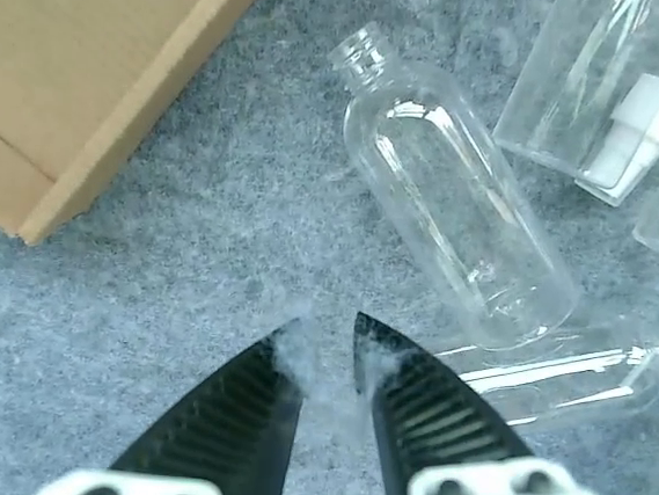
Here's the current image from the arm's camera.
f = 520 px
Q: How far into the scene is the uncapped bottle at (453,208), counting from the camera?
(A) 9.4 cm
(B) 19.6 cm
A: (B)
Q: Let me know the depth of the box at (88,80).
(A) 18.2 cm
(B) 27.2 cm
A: (A)
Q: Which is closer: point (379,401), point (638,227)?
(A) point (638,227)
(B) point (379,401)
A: (B)
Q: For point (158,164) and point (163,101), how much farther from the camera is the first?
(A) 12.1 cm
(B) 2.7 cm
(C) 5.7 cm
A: (B)
